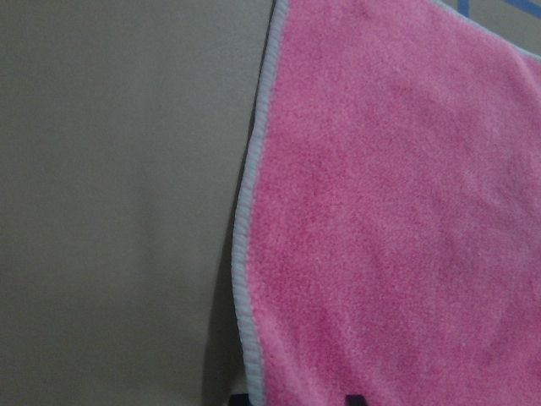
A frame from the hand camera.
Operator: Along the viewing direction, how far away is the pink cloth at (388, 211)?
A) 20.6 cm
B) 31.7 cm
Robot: A)
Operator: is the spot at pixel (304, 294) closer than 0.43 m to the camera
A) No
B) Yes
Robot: B)
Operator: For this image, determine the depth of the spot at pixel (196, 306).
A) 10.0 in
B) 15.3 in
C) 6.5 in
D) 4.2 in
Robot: C)
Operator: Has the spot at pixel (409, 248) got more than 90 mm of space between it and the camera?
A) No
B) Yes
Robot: B)
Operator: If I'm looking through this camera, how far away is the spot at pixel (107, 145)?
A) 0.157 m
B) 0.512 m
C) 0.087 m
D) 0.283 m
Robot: A)
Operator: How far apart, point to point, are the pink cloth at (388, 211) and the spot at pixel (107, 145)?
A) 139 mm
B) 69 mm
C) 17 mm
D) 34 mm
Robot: A)
